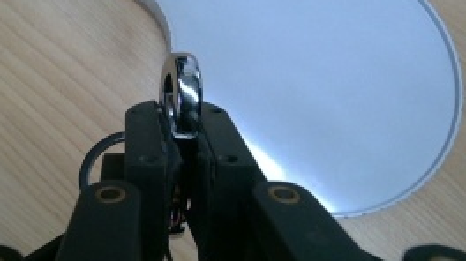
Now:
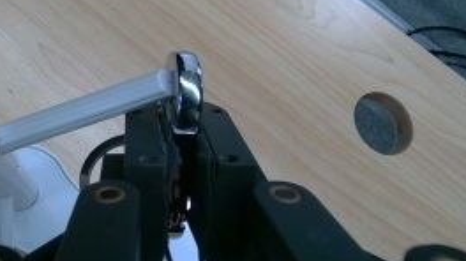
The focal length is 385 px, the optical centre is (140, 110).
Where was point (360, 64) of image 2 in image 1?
out of view
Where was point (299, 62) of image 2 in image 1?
out of view
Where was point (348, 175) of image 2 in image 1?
out of view
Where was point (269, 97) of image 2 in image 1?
out of view
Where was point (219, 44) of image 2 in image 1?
out of view
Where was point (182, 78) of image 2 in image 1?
moved
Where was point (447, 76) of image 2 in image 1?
out of view
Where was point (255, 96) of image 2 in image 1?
out of view
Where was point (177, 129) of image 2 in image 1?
on the gripper
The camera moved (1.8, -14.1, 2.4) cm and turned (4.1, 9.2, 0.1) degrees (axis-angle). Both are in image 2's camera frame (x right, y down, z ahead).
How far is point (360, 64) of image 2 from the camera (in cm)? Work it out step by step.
Same point in image 1: out of view, so can't triangulate
Estimated depth ≈ 30.0 cm
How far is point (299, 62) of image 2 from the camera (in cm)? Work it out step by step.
Same point in image 1: out of view, so can't triangulate
Estimated depth ≈ 29.2 cm
